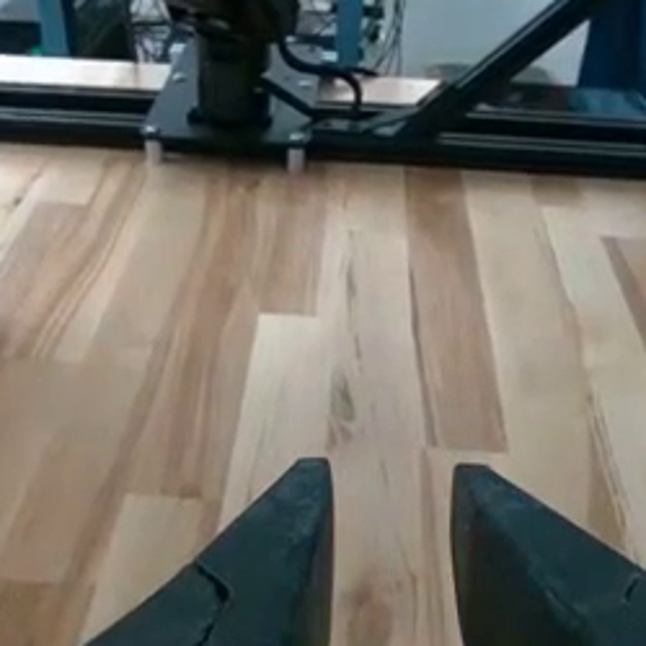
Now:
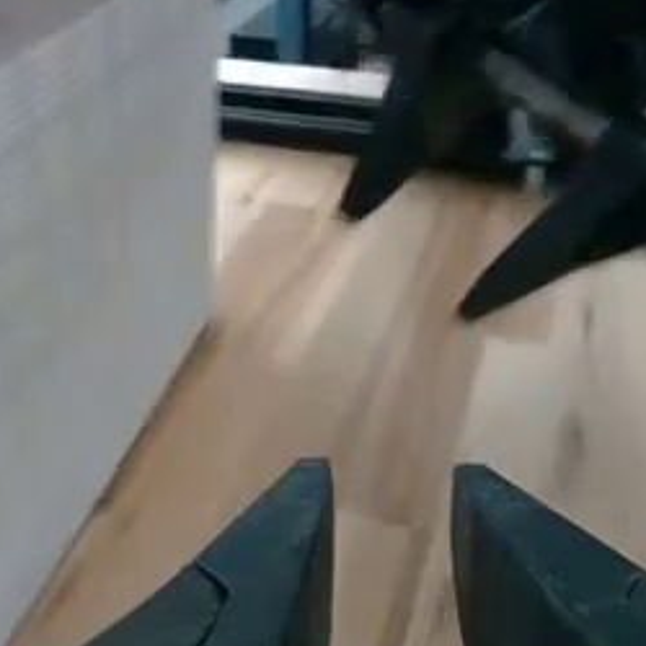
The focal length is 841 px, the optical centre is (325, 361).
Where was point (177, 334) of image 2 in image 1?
out of view
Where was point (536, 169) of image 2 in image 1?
[296, 151]
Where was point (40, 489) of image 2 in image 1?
out of view
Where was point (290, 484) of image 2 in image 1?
on the gripper
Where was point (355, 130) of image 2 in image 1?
[117, 123]
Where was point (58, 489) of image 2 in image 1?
out of view
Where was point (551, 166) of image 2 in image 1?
[309, 147]
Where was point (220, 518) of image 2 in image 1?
[20, 519]
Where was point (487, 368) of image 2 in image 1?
[260, 344]
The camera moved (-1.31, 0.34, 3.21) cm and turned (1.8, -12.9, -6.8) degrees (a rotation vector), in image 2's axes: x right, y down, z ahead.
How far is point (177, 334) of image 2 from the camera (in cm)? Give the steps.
Same point in image 1: out of view, so can't triangulate
Depth by eye ≈ 42.0 cm
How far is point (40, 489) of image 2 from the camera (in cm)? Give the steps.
Same point in image 1: out of view, so can't triangulate
Depth by eye ≈ 31.0 cm
